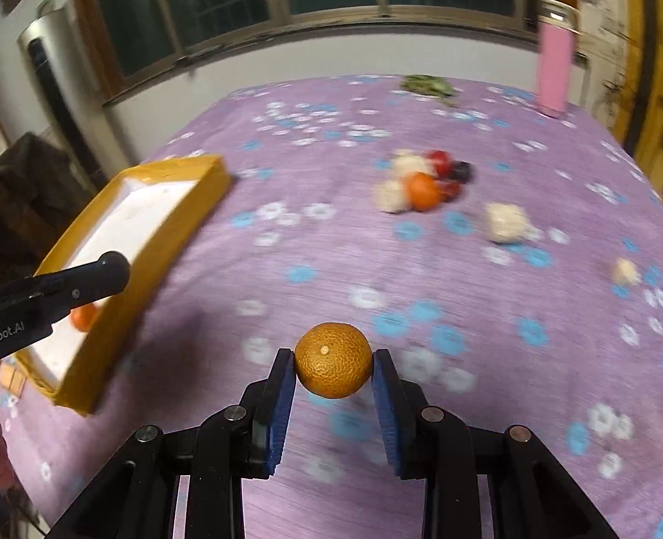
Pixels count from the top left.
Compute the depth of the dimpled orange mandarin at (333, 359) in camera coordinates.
10.6 centimetres
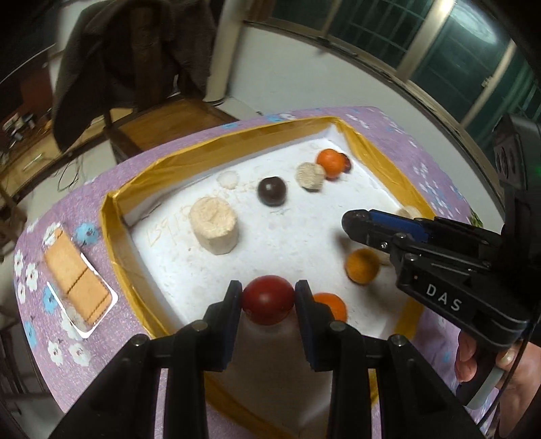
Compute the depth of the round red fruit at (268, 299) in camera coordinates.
10.1 centimetres
